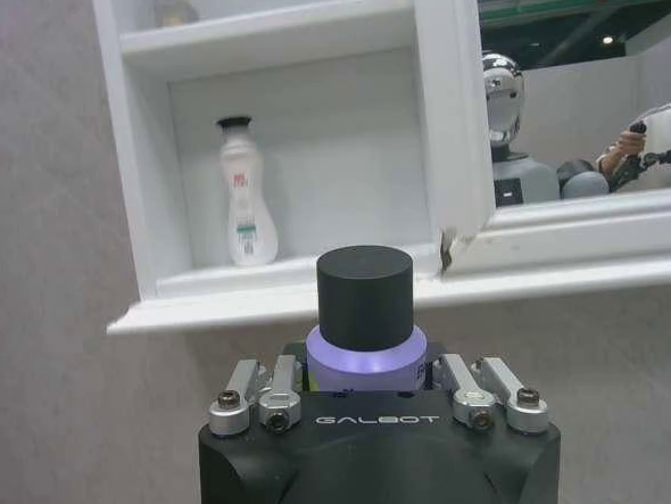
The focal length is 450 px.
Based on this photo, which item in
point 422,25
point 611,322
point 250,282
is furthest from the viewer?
point 611,322

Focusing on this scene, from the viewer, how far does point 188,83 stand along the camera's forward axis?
1.719ft

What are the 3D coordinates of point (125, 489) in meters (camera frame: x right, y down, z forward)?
(-0.284, 0.322, 0.604)

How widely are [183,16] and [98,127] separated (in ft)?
0.596

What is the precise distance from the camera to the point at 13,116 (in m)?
0.574

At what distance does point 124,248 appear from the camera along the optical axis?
0.563m

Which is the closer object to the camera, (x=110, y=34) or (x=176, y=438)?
(x=110, y=34)

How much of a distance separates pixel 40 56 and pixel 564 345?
0.732 metres

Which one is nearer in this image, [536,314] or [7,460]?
[536,314]

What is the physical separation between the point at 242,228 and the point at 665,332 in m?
0.496

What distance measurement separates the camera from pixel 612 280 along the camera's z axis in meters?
0.375

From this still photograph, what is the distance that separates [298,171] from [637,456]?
1.717 feet

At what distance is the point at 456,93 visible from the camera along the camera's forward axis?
0.395m

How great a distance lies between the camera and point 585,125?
18.11 inches

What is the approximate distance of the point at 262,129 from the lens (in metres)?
0.524

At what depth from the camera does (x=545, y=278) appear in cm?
39.1

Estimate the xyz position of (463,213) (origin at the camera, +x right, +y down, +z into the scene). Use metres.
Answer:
(0.115, -0.035, 0.400)
